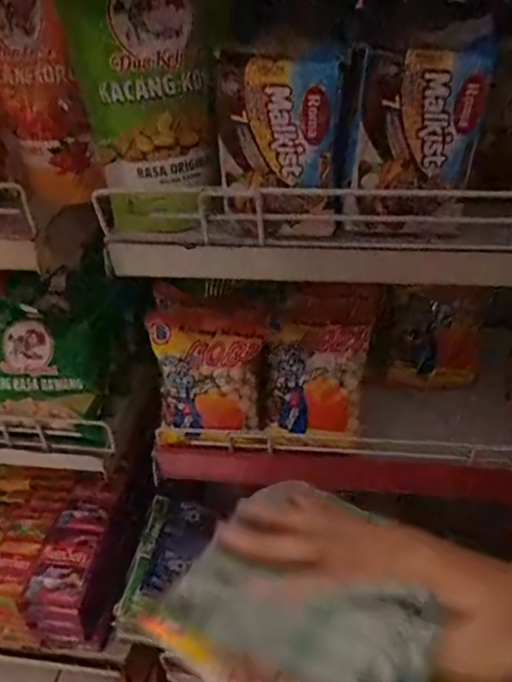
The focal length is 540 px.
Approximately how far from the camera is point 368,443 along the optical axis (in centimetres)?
51.9

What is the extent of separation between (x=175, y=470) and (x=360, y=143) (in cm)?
37.7

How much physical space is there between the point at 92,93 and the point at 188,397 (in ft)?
0.894

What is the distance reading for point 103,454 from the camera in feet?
1.867

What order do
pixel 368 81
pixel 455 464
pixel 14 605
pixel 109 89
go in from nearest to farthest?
pixel 368 81
pixel 109 89
pixel 455 464
pixel 14 605

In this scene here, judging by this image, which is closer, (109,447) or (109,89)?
(109,89)

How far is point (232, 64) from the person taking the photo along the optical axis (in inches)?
12.82

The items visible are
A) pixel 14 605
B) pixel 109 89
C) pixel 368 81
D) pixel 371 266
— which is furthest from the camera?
pixel 14 605

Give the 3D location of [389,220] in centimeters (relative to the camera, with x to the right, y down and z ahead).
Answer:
(8.9, -8.1, 36.4)

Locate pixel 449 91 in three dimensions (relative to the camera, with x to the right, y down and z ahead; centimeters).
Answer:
(11.1, -14.3, 31.2)

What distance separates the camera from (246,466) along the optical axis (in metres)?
0.551

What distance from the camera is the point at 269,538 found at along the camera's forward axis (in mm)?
274

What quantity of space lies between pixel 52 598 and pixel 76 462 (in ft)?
0.598

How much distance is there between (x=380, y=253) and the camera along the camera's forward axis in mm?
381

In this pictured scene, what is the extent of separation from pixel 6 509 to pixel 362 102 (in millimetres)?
740

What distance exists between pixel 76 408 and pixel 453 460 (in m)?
0.378

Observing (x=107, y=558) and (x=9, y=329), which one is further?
(x=107, y=558)

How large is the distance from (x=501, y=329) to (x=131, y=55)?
0.417m

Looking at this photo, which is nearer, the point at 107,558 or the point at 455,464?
the point at 455,464

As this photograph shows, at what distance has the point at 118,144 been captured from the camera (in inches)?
14.41

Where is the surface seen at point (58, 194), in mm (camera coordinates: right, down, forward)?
(-159, -118, 437)

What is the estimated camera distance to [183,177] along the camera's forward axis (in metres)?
0.373

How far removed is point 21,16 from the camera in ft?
1.218
